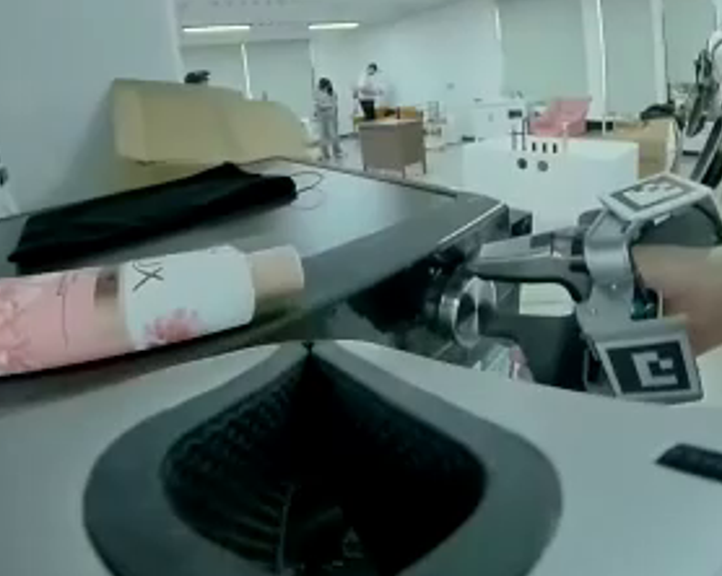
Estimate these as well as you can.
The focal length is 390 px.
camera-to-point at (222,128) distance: 0.943 m
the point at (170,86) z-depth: 1.204 m
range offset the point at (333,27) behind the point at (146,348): 4.497 m
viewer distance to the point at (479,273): 0.312 m
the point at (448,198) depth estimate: 0.423 m
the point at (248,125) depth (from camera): 0.995 m
